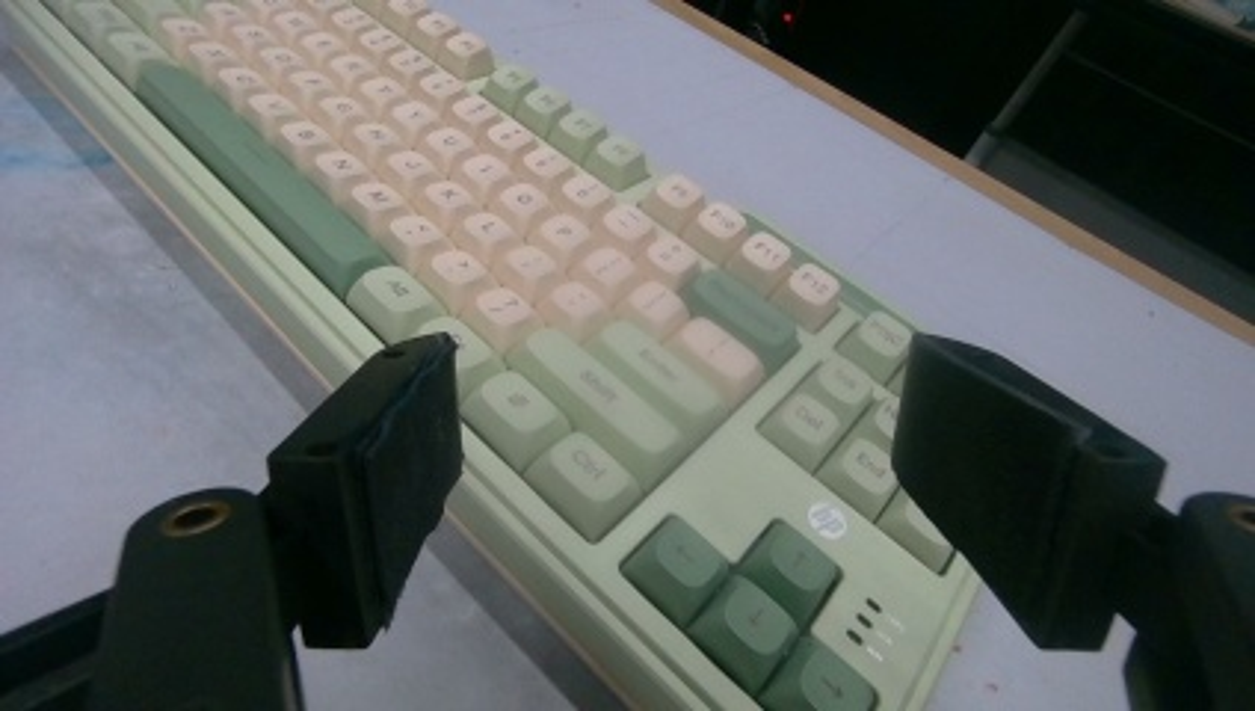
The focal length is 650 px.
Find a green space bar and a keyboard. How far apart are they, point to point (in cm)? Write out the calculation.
Green space bar: at (324, 238), depth ≈ 17.6 cm
Keyboard: at (412, 197), depth ≈ 20.2 cm
Difference across the image ≈ 2.4 cm
Depth difference = 20.2 − 17.6 = 2.6 cm
Distance = √(difference across the image² + depth difference²) = √(2.4² + 2.6²) = 3.5 cm
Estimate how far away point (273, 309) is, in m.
0.177
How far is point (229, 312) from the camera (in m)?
0.185
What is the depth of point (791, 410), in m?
0.175
